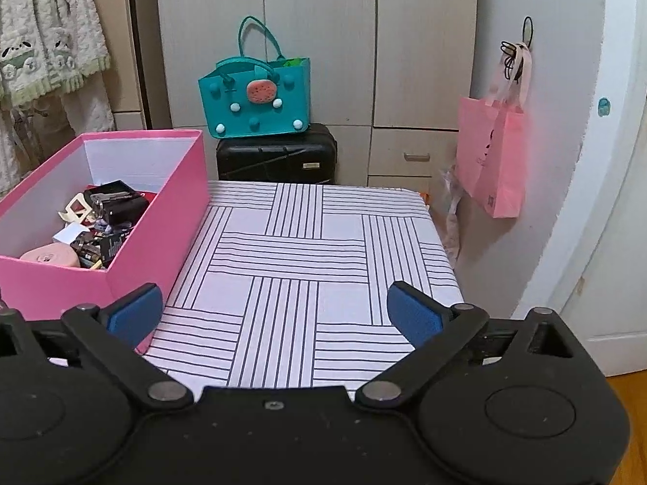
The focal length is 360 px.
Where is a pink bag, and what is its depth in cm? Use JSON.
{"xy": [493, 125], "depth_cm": 82.0}
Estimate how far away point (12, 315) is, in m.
0.07
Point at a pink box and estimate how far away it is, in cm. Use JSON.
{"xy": [163, 163], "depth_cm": 51.0}
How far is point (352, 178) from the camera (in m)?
1.31
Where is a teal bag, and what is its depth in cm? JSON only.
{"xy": [249, 97], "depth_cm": 96.4}
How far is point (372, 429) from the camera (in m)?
0.05
